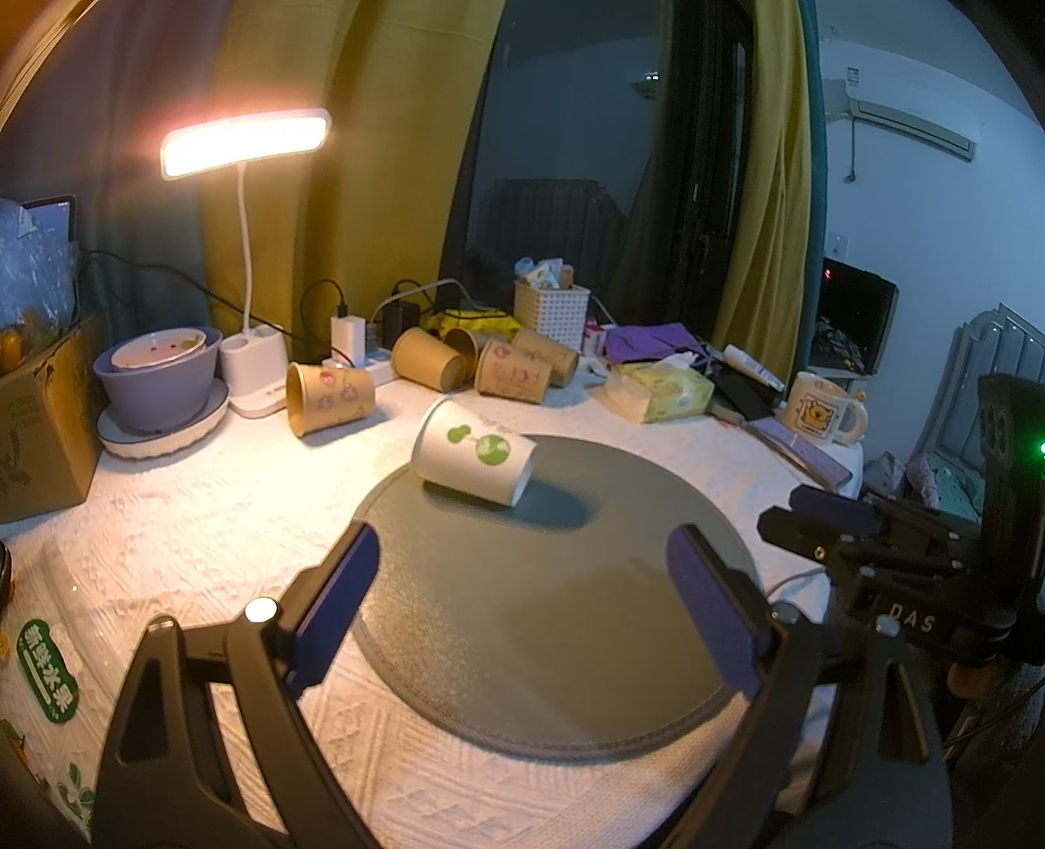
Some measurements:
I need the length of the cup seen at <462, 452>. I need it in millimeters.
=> My estimate is 87 millimeters.
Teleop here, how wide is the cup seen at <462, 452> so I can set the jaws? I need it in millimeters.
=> Just about 57 millimeters.
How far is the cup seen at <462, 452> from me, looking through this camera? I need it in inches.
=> The camera is 11.1 inches from the cup seen at <462, 452>.
